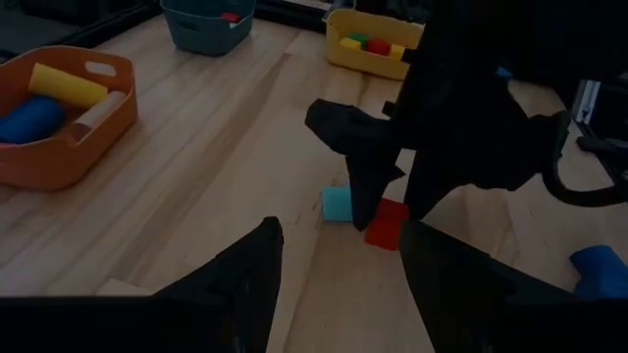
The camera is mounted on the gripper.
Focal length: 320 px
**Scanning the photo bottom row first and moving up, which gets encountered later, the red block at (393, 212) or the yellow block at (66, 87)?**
the yellow block

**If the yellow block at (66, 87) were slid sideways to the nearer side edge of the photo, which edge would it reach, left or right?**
left

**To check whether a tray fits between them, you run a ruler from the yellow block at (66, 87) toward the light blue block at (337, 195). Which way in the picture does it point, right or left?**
right

